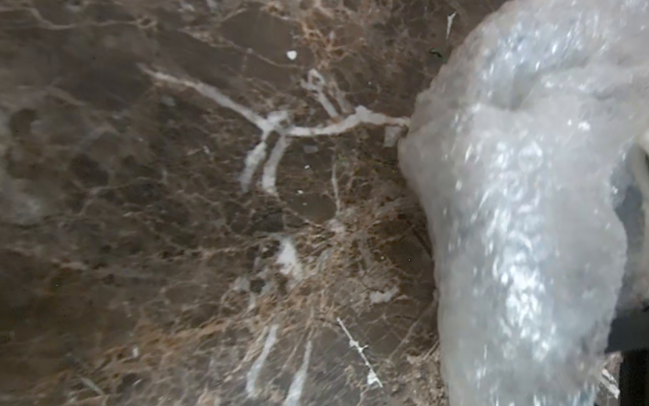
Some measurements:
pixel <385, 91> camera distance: 21.0 cm.
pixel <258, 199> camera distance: 17.2 cm.
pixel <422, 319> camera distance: 20.2 cm.
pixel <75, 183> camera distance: 14.5 cm.
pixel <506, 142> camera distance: 15.3 cm.
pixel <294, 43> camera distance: 19.0 cm.
